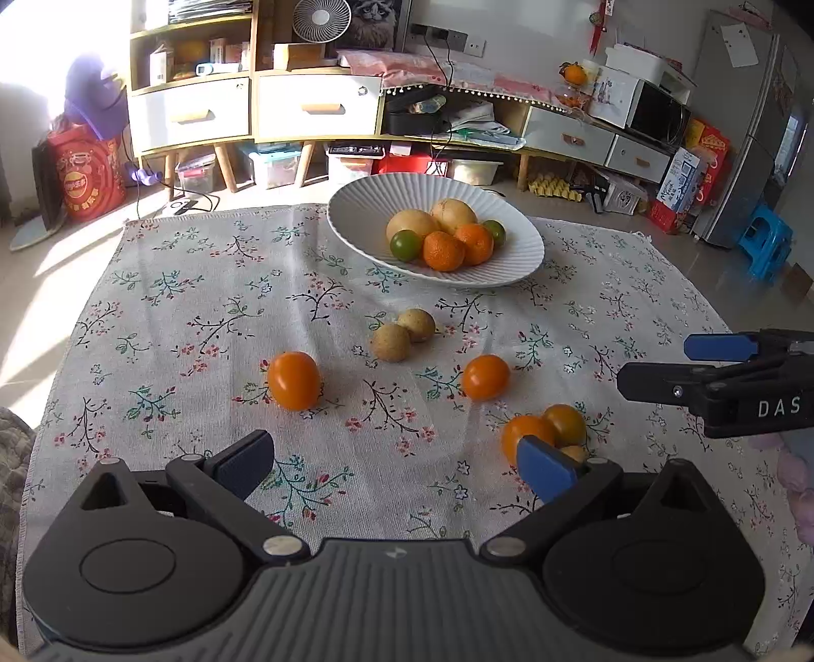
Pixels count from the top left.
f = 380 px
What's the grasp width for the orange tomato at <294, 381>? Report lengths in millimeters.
roughly 32mm
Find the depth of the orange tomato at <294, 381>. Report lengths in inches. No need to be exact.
roughly 8in
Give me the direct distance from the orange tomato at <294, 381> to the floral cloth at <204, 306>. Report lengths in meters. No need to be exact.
roughly 0.12m
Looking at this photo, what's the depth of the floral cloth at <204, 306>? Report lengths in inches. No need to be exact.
roughly 11in
